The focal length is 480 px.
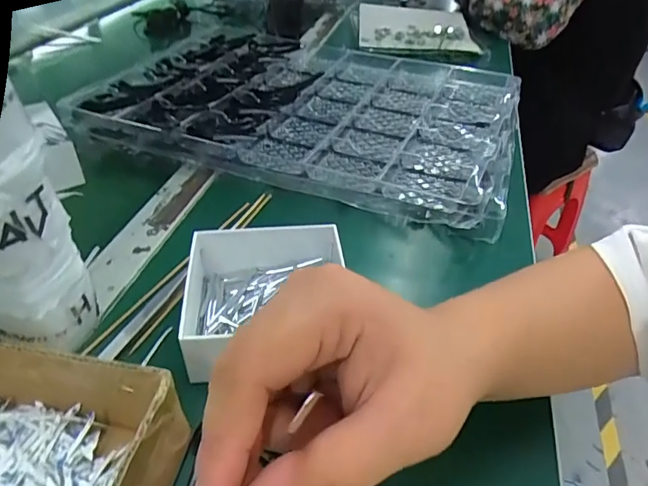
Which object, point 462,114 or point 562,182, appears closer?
point 462,114

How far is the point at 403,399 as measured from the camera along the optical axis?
0.493ft

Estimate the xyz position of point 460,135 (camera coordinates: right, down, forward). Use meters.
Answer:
(0.143, -0.113, 0.504)

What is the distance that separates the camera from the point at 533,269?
29.8 centimetres

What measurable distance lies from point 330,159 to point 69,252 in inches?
9.80

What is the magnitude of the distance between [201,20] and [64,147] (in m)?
0.602

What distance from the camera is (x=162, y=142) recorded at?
1.592ft

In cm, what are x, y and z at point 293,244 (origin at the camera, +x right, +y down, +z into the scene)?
(-2.3, 0.1, 35.8)

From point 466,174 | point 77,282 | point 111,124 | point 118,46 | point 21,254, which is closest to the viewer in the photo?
point 21,254

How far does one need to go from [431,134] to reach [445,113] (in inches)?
2.36

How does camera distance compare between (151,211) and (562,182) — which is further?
(562,182)

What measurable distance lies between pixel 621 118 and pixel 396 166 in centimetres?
78.1

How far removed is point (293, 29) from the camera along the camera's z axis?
836 mm

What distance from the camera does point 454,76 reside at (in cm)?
60.7

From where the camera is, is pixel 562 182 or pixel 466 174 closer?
pixel 466 174

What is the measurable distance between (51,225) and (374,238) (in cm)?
26.1

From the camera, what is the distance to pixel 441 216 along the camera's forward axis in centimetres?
40.5

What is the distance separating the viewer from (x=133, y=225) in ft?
1.370

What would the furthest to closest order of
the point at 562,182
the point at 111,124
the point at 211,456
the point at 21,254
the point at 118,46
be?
the point at 562,182 → the point at 118,46 → the point at 111,124 → the point at 21,254 → the point at 211,456

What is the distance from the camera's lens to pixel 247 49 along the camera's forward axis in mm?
655

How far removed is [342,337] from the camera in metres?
0.149

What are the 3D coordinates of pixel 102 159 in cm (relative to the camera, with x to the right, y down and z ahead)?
(-23.2, -8.8, 50.4)

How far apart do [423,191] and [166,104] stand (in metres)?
0.286
